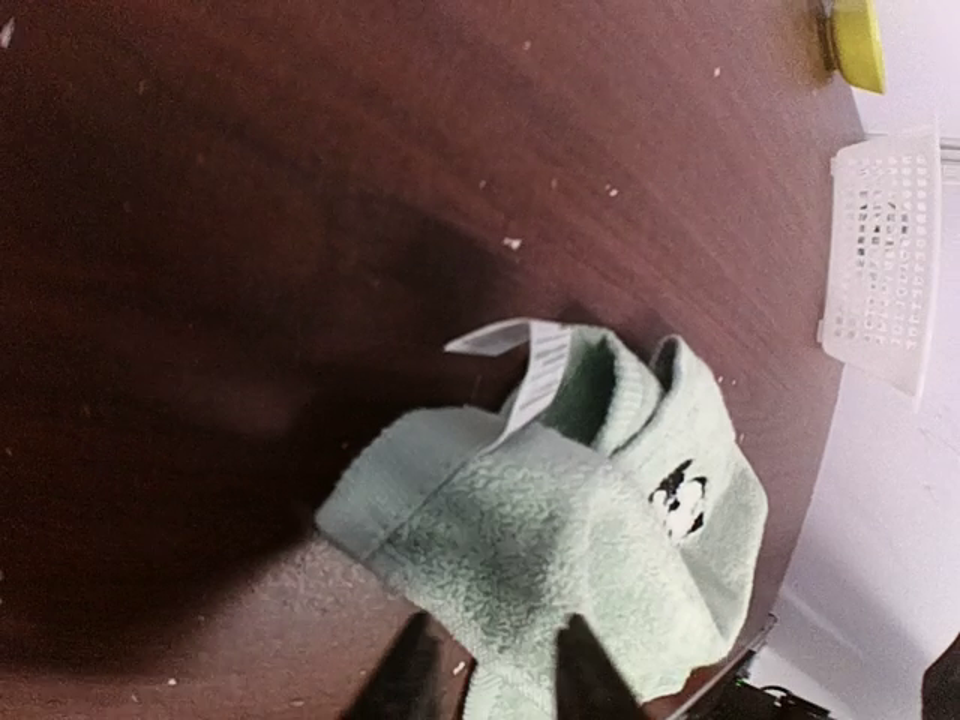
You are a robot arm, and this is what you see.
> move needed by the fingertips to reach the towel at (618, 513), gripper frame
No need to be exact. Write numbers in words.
One inch to the right, zero inches up and one inch forward
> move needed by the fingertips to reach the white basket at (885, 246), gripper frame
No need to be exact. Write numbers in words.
Thirteen inches to the right, two inches up and eleven inches forward
